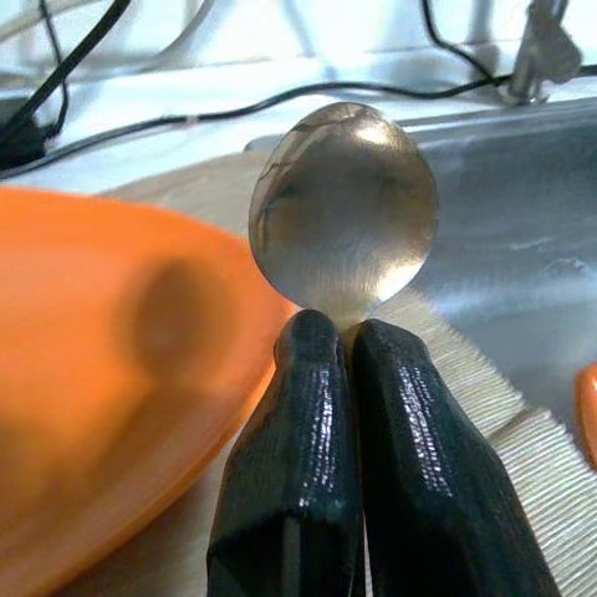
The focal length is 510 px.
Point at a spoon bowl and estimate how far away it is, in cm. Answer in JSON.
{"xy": [343, 218], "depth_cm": 11.0}
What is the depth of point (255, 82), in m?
0.423
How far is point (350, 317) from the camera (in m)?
0.106
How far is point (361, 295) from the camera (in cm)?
10.7
